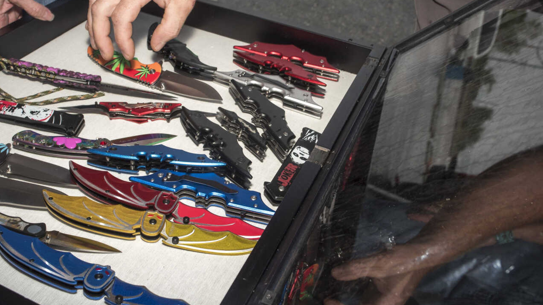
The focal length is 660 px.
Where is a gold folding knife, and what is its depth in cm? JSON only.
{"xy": [141, 224], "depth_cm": 77.7}
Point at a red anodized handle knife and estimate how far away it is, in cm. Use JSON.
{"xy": [156, 202], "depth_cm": 80.6}
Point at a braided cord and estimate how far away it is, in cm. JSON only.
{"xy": [8, 96], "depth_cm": 95.9}
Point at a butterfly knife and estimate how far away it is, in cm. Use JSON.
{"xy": [91, 280], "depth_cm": 71.2}
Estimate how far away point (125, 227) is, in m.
0.776
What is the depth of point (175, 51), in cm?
104.9
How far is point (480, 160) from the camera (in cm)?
75.9
